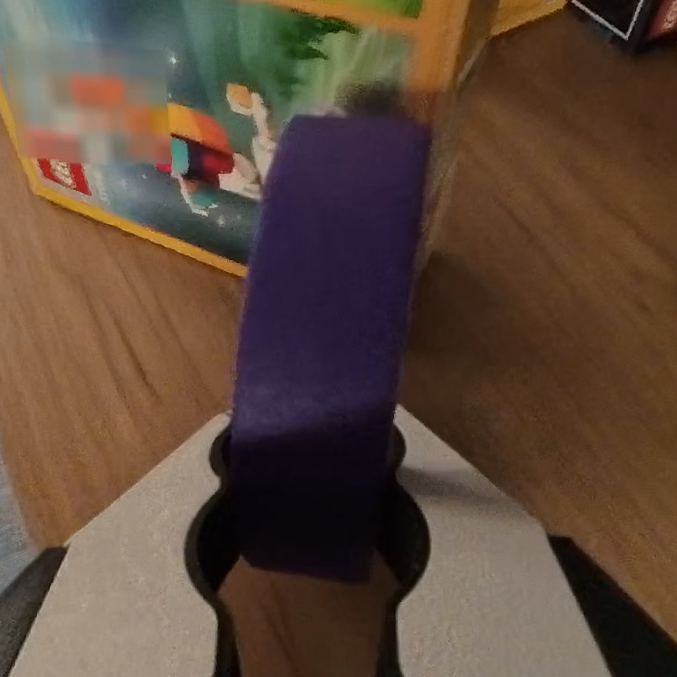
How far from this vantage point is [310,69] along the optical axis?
163 millimetres

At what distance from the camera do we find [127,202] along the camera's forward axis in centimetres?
22.3

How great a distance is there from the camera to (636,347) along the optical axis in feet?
0.714

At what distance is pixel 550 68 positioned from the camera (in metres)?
0.316

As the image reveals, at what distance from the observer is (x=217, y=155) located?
19.2 centimetres

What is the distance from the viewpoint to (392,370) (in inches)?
3.81

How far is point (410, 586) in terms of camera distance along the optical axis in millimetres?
100

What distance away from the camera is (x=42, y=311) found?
21.0 centimetres
